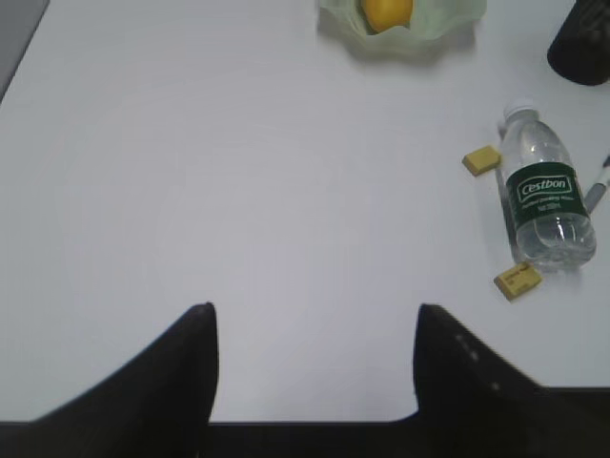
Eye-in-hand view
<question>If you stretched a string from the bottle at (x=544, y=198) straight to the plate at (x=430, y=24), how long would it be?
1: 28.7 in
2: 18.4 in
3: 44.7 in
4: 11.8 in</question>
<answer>4</answer>
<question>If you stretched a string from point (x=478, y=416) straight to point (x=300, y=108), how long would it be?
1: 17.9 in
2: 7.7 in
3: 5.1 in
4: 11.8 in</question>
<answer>1</answer>
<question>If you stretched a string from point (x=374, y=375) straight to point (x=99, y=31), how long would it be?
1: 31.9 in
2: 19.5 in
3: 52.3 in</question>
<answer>2</answer>
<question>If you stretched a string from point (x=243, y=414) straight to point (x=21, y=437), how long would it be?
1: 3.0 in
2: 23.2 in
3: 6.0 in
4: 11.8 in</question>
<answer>4</answer>
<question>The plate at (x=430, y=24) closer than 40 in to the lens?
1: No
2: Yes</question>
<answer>2</answer>
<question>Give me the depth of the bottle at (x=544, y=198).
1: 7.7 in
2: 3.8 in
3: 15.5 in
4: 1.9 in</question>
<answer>3</answer>
